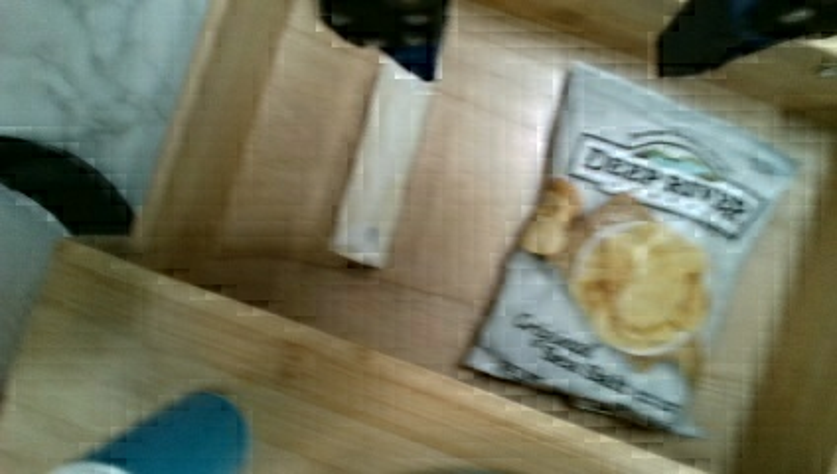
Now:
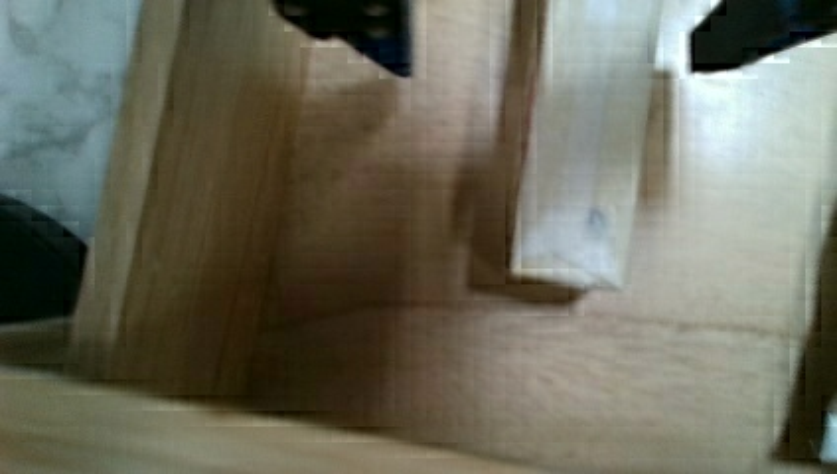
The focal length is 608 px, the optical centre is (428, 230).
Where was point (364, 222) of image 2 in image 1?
[271, 210]
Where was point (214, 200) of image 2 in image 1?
[190, 194]
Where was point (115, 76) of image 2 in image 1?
[149, 98]
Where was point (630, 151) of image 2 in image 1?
[395, 202]
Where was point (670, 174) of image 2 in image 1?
[434, 213]
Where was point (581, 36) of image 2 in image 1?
[381, 143]
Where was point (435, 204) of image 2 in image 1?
[310, 207]
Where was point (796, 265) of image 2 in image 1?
[488, 271]
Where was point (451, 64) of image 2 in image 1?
[331, 134]
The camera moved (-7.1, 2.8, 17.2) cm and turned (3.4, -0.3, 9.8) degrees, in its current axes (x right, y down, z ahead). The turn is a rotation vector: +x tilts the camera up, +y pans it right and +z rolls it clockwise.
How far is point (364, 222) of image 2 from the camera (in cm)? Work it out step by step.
In image 1: (271, 210)
Lens distortion: small
Without the rotation = (271, 210) rotated by (-3.4, 0.3, -9.8) degrees = (276, 273)
Disparity in x = 276 - 364 = -88 px
Pixels from centre = 276 - 428 = -152 px
Depth = (focal length × move right - pixels from centre × move ahead) / disparity = (608 × (-7.1) - (-152) × 17.2) / (-88) = (-4316.8 - (-2614.4)) / (-88) = -1702.4 / (-88) = 19.3 cm
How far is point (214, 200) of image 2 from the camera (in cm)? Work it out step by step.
In image 1: (190, 194)
Lens distortion: small
Without the rotation = (190, 194) rotated by (-3.4, 0.3, -9.8) degrees = (194, 271)
Disparity in y = 271 - 200 = 71 px
Pixels from centre = 271 - 230 = 41 px
Depth = (focal length × move down - pixels from centre × move ahead) / disparity = (608 × 2.8 - 41 × 17.2) / 71 = (1702.4 - 705.2) / 71 = 997.2 / 71 = 14.0 cm
